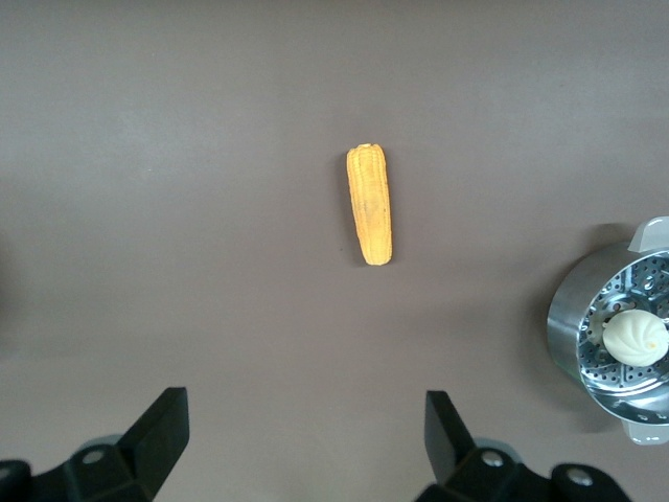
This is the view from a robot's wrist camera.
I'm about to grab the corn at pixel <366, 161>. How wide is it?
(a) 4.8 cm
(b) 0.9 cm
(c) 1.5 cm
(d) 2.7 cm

a

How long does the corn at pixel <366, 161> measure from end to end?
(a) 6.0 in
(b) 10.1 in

a

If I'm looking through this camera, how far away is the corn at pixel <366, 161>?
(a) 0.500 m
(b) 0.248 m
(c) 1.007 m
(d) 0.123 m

a

